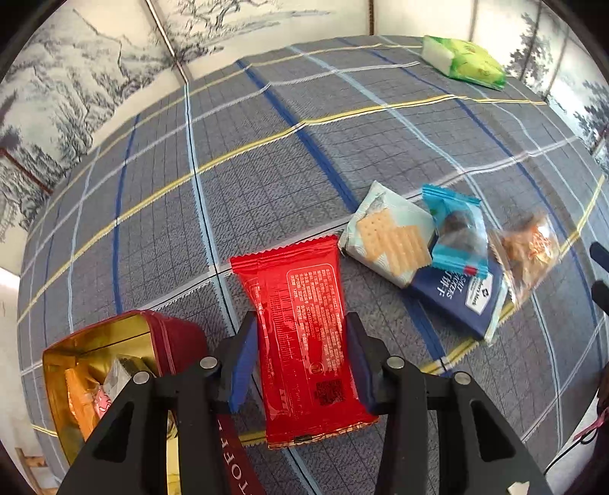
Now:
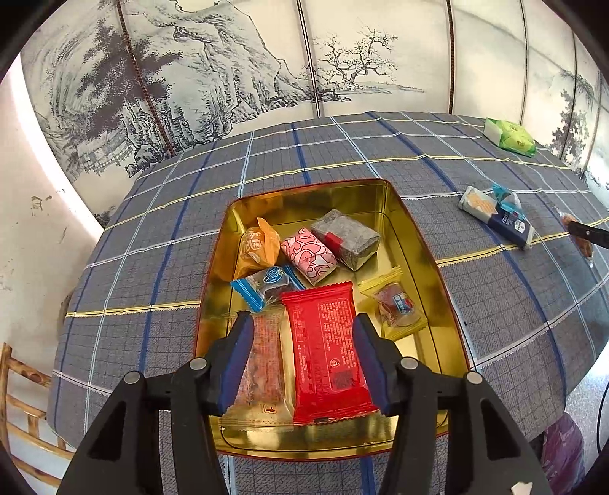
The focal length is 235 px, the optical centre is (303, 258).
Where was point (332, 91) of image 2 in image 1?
[195, 46]
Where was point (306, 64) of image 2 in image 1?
[154, 27]
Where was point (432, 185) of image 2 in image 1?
[305, 205]
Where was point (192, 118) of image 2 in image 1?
[51, 148]
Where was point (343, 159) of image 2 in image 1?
[165, 179]
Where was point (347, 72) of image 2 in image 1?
[211, 16]
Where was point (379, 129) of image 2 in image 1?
[243, 87]
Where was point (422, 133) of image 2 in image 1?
[313, 74]
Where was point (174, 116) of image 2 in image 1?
[34, 156]
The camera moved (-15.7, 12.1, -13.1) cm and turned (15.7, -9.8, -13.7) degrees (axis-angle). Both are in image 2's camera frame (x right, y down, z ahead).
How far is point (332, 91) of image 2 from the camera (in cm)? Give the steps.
In image 1: (195, 46)
Lens distortion: too large to triangulate
Estimated depth ≈ 59.3 cm
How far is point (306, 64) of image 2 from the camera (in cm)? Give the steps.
In image 1: (154, 27)
Lens distortion: too large to triangulate
Estimated depth ≈ 51.8 cm
